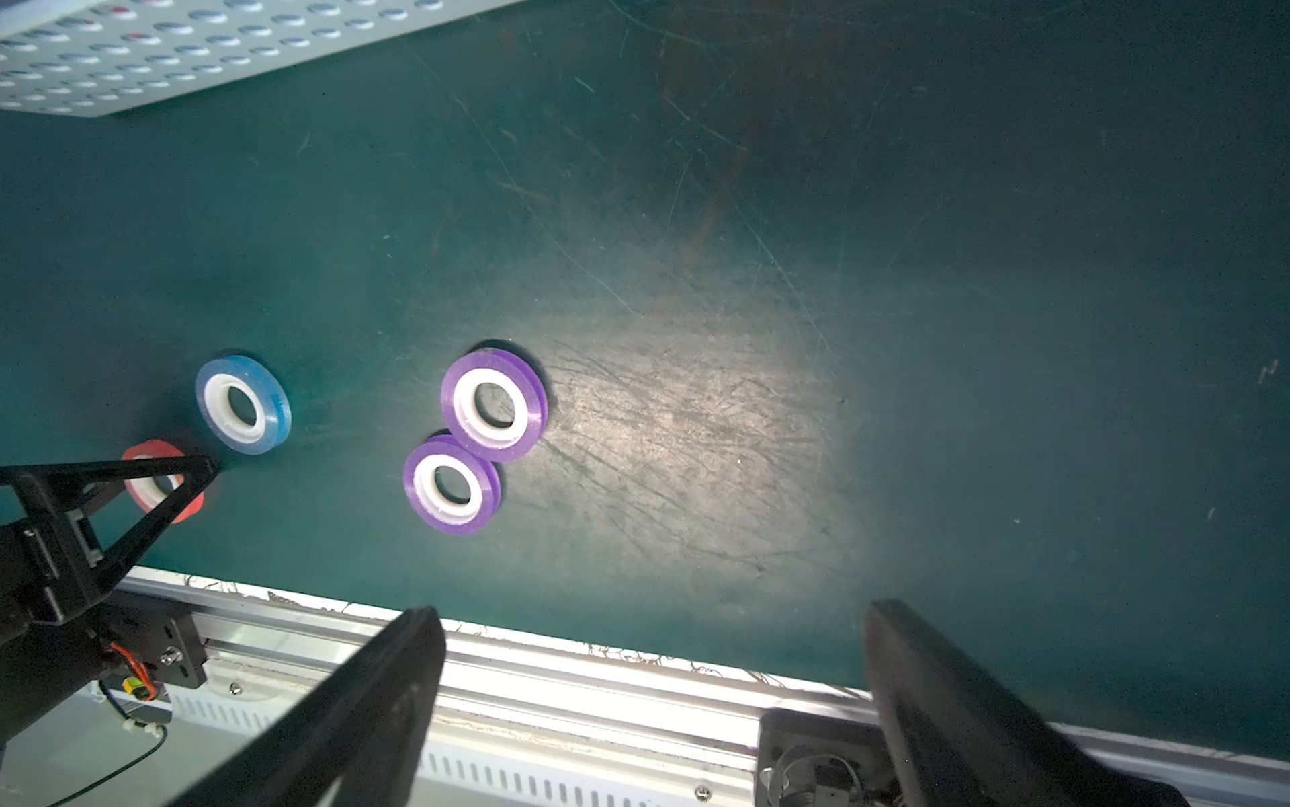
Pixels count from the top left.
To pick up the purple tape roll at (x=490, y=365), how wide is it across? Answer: 5.4 centimetres.
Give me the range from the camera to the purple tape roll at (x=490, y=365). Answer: 21.7 centimetres.
